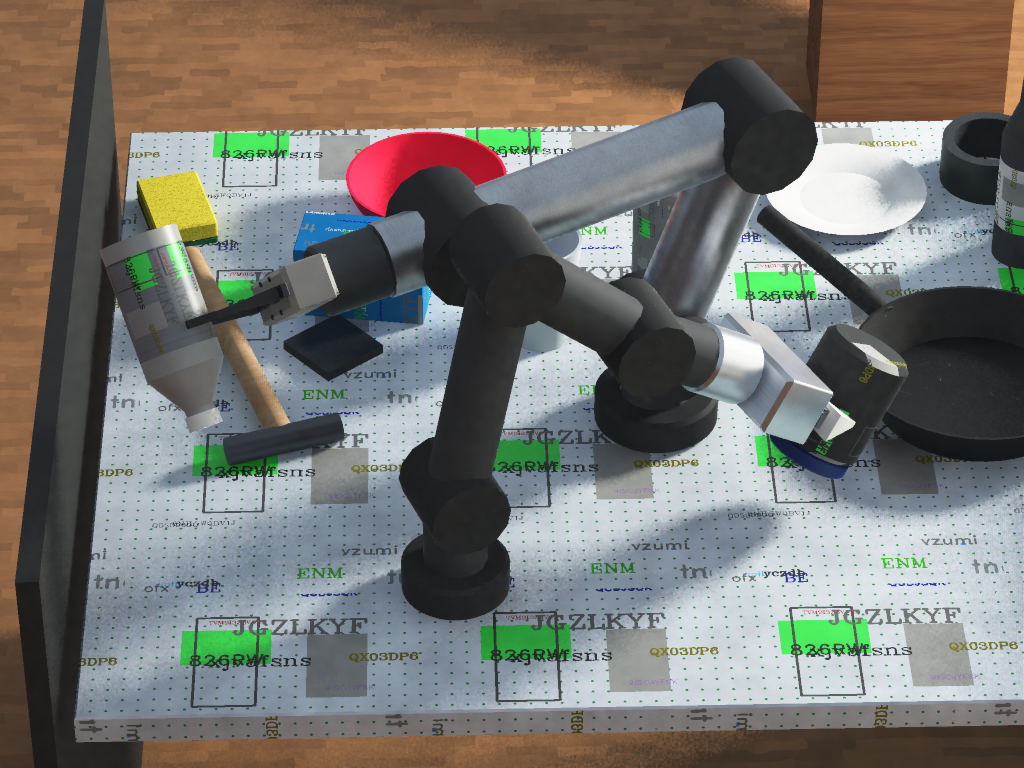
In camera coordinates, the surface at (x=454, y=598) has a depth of 330 cm.
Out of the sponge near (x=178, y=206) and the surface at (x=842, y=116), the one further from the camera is the surface at (x=842, y=116).
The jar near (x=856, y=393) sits 336 cm from the camera.
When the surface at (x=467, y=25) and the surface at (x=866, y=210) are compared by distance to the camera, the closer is the surface at (x=866, y=210).
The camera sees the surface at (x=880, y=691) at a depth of 325 cm.
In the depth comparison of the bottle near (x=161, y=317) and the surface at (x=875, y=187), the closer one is the bottle near (x=161, y=317).
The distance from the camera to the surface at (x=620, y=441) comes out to 351 cm.
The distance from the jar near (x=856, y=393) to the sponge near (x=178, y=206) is 79 cm.
